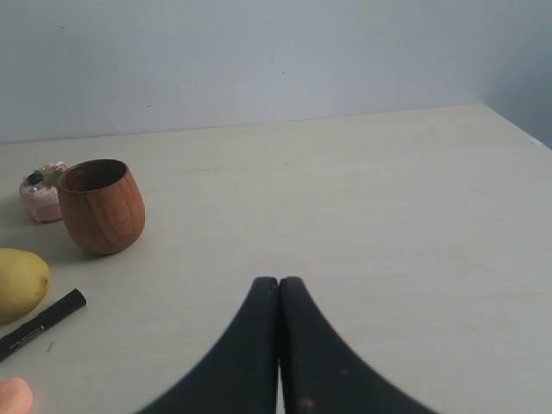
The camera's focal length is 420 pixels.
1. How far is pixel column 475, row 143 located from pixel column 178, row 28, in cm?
~44.6 cm
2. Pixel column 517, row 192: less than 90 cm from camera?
yes
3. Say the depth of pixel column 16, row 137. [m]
~0.669 m
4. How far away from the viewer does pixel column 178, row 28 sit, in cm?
~60.1 cm
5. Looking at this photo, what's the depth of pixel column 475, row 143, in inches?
~23.6 in
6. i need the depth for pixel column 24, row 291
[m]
~0.337 m
